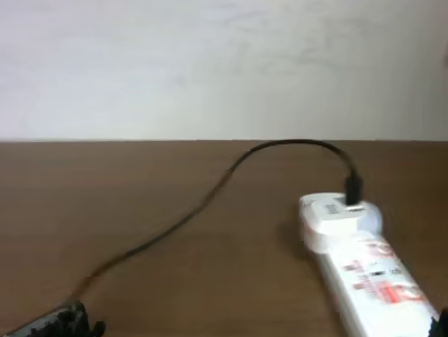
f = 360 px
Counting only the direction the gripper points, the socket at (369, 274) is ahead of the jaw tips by 18.1 centimetres.
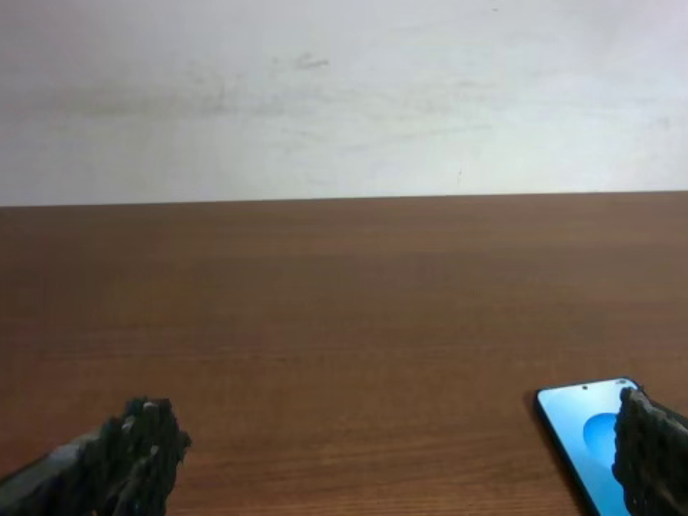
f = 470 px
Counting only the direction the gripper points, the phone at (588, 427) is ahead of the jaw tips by 14.5 centimetres.
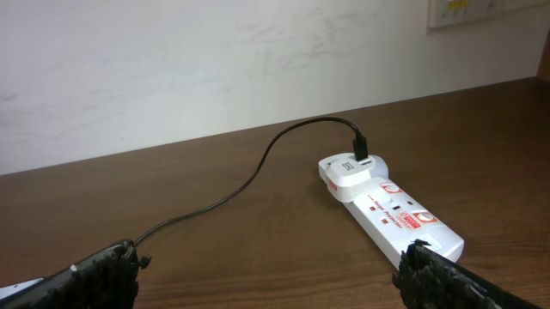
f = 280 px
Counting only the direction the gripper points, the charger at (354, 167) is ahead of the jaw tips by 22.2 centimetres.
